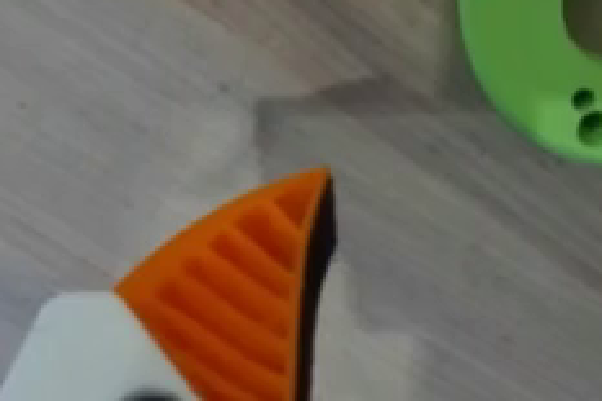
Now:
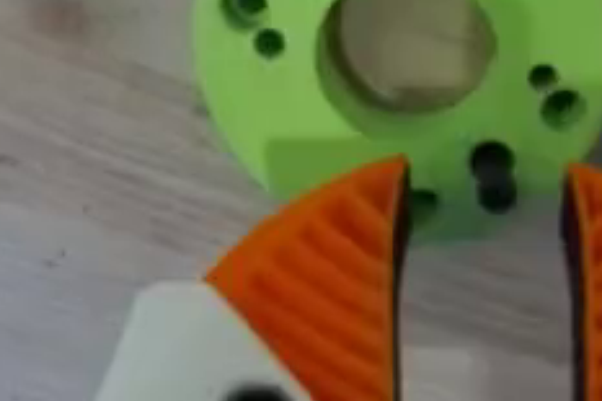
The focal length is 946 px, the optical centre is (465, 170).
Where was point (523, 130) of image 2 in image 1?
out of view
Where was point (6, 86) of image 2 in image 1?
out of view
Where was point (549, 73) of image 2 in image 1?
out of view
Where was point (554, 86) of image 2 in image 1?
out of view
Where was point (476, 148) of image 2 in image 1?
out of view
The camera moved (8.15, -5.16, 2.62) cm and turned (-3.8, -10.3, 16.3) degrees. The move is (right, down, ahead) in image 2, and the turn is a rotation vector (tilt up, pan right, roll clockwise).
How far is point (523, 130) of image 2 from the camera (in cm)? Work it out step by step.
In image 1: out of view, so can't triangulate
Depth ~ 20.6 cm
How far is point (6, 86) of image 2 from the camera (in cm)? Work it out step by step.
In image 1: out of view, so can't triangulate
Depth ~ 22.3 cm
